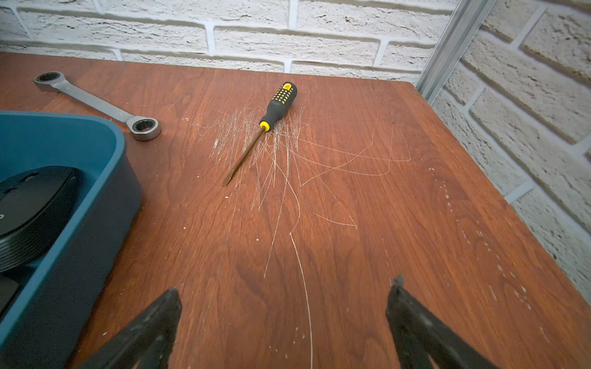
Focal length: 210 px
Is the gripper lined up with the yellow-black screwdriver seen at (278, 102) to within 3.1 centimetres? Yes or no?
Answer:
No
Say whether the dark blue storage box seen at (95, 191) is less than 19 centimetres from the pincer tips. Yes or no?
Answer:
Yes
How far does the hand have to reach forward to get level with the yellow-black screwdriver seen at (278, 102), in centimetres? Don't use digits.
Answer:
Twenty-three centimetres
